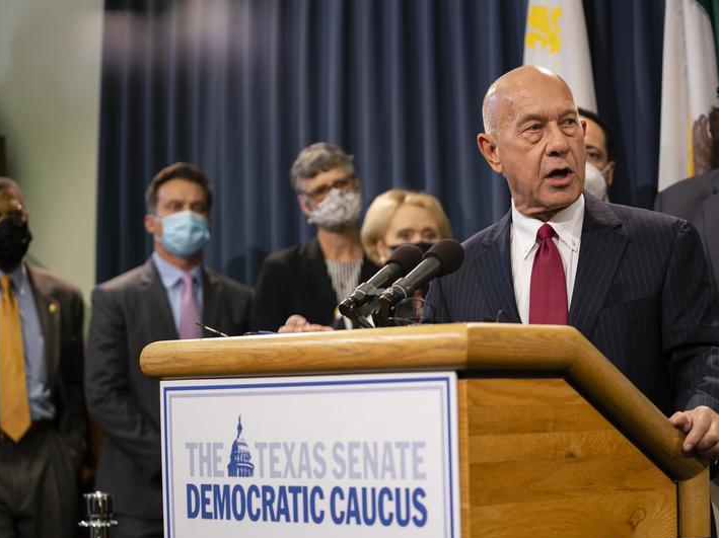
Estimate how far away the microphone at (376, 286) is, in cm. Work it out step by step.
Edge pixels: (417, 244), (351, 322)
Actual size across the line of sight: about 17.1 cm
Apparent size = sqrt((417 - 351)^2 + (322 - 244)^2) = 102 px
Focal length: about 1180 px
Distance = focal length * actual size / apparent size = 1180 * 17.1 / 102 = 197.8 cm
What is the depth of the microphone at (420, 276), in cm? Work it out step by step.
Edge pixels: (379, 299), (464, 249)
Actual size across the line of sight: about 16.8 cm
Apparent size = sqrt((464 - 379)^2 + (299 - 249)^2) = 99 px
Distance = focal length * actual size / apparent size = 1180 * 16.8 / 99 = 200.2 cm
